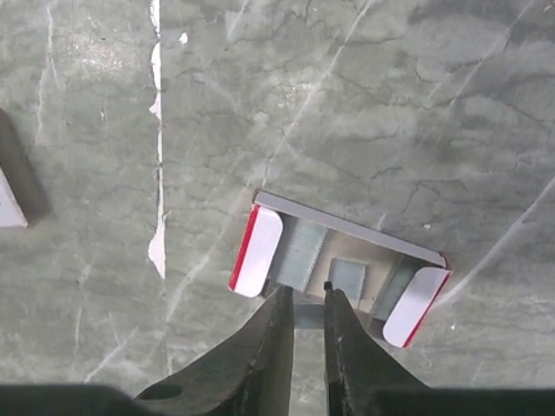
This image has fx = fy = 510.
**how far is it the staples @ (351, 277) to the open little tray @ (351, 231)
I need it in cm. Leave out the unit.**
2.0

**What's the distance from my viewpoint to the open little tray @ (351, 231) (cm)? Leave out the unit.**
17.1

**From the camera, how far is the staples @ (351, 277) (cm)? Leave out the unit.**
18.0

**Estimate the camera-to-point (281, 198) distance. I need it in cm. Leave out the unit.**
17.1

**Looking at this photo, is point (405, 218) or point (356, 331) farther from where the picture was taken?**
point (405, 218)

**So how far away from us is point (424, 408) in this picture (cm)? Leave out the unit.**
3.1

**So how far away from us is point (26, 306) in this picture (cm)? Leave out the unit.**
22.1

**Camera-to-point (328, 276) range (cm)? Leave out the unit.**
18.2

